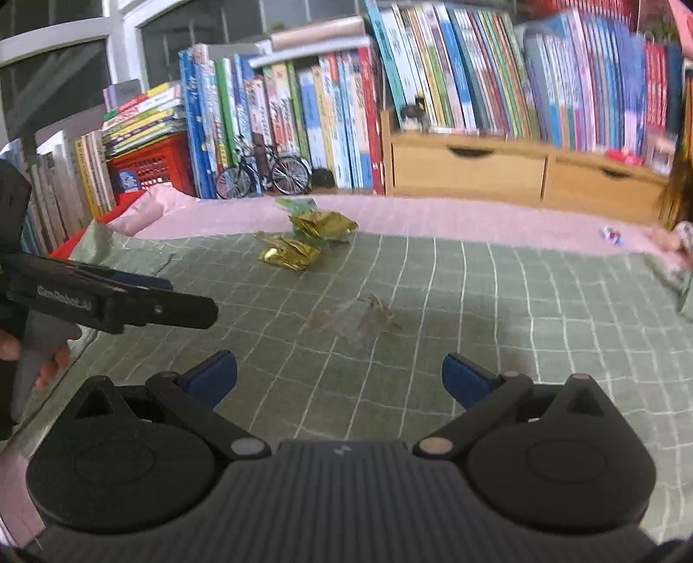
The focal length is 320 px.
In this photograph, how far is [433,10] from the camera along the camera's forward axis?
346 millimetres

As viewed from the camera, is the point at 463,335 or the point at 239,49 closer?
the point at 463,335

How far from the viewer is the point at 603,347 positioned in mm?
181

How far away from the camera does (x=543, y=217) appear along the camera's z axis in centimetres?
36.4

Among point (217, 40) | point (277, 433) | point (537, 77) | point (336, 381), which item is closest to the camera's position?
point (277, 433)

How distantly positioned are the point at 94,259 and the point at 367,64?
47.9 centimetres

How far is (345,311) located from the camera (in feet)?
0.846

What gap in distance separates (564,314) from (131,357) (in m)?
0.368

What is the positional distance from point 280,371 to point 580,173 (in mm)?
469

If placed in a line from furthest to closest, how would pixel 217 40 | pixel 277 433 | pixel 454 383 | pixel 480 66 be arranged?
pixel 217 40 → pixel 480 66 → pixel 277 433 → pixel 454 383

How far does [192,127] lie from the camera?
0.484 m

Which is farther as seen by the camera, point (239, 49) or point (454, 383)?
point (239, 49)

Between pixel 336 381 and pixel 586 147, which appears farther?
pixel 586 147

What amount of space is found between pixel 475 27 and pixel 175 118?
0.519 m

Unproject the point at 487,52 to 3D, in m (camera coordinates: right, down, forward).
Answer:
(0.216, -0.338, 0.363)

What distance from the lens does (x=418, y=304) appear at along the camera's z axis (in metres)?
0.253

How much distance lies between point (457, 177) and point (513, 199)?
9.1 centimetres

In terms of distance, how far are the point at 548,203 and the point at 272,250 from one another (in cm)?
38.9

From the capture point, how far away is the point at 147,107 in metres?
0.469

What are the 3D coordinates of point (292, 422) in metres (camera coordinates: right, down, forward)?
(-0.031, 0.088, 0.179)

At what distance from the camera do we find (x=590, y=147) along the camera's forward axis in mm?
349

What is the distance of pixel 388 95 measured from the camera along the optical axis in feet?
1.386

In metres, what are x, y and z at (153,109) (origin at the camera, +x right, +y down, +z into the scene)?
(-0.359, -0.314, 0.467)
